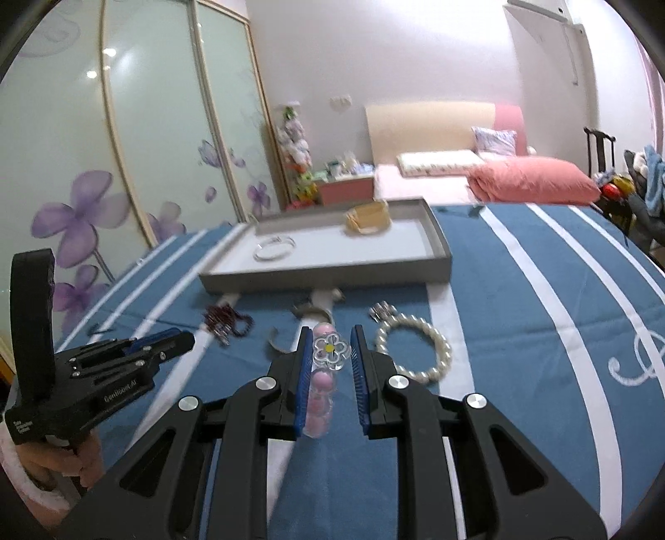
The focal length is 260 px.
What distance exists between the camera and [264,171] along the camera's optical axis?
2000mm

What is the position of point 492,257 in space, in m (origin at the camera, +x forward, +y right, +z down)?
(0.289, 0.211, -0.016)

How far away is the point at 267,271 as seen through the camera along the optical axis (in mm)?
296

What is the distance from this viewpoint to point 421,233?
37.2 centimetres

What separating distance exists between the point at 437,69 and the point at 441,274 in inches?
90.24

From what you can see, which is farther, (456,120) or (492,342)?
(456,120)

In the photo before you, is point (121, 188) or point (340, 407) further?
point (121, 188)

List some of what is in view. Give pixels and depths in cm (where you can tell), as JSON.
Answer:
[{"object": "tray", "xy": [332, 278], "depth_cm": 28.6}, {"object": "pink bracelet", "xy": [328, 351]}, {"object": "desk", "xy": [520, 332], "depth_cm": 18.4}]

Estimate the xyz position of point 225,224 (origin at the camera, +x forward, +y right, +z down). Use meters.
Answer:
(1.541, -0.688, -0.294)

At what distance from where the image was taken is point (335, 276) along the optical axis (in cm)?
28.4

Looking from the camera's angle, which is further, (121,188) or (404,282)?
(121,188)

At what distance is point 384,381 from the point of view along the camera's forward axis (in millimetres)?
79

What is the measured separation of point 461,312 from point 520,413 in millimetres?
119

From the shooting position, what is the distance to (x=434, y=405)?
0.064 m

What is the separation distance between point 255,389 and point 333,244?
0.333 metres

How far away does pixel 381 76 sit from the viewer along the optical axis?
1703mm

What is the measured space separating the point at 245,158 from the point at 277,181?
556 mm

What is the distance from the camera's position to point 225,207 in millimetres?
1540
